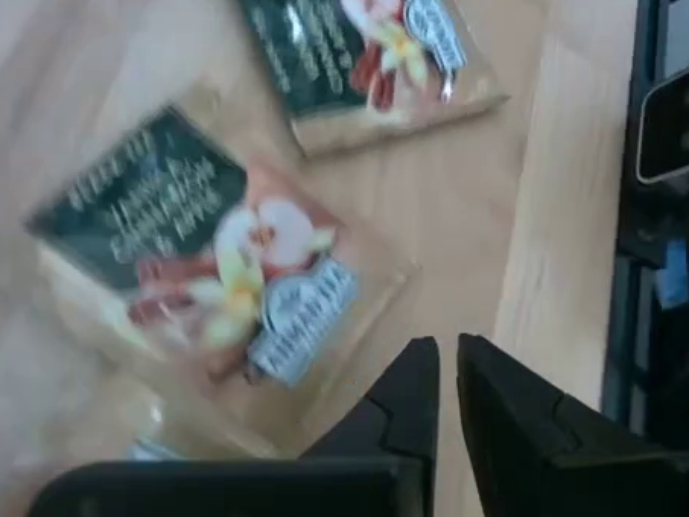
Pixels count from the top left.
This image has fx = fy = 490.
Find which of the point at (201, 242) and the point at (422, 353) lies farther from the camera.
the point at (201, 242)
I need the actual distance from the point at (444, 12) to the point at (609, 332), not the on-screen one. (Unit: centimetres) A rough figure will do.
approx. 12 centimeters
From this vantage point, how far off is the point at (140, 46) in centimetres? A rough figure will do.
approx. 13 centimeters
